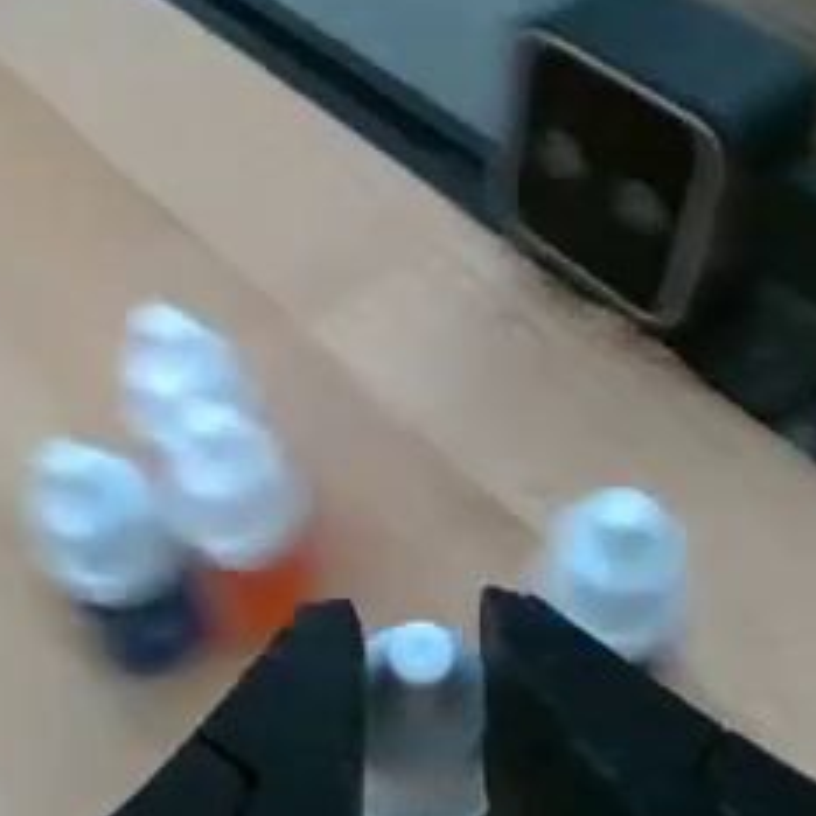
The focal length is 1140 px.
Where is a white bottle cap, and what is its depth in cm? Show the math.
Pixel: (229, 481)
Edges: (178, 532), (272, 438)
Apparent size = √((272 − 178)² + (532 − 438)²) = 133 px
True size ≈ 1.9 cm
Distance = focal length × true size ÷ apparent size = 1140 × 1.9 ÷ 133 = 16.3 cm
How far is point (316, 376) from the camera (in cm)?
21.7
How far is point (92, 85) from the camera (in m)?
0.283
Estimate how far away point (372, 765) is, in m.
0.103
